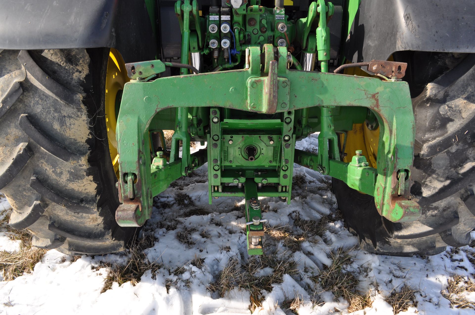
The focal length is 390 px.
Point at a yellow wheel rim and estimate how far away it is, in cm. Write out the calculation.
Position in the image: (113, 100)
Edge pixels: (115, 50), (117, 177)
Apparent span = √((117 - 115)² + (177 - 50)²) = 127 px
Real span ≈ 60.0 cm
Depth = focal length · real span / apparent span = 390 · 60.0 / 127 = 184.3 cm
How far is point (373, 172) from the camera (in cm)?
144.5
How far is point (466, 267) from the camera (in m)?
1.96
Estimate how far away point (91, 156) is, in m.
1.53
